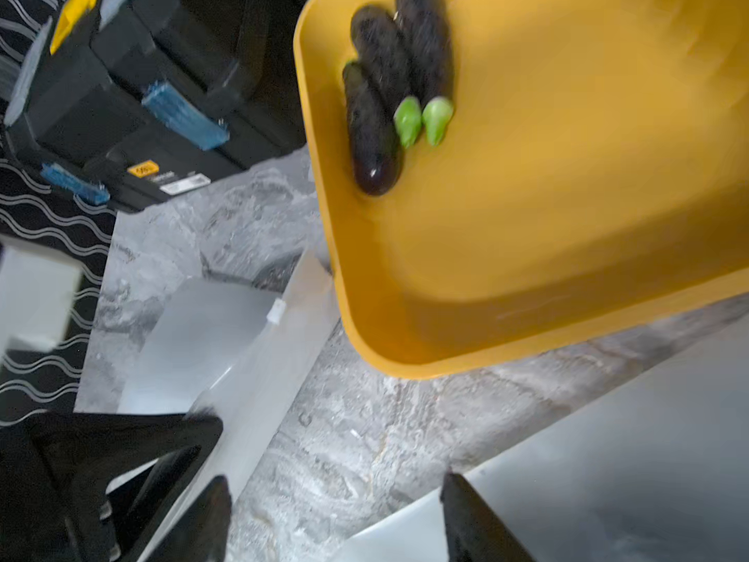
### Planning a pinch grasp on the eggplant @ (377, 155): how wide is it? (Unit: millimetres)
38mm

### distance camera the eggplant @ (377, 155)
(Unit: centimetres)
28.4cm

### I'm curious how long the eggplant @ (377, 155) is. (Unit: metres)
0.113m

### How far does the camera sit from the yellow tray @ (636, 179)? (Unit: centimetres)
21.1cm

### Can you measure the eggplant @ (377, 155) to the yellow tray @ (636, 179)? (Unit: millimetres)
172mm

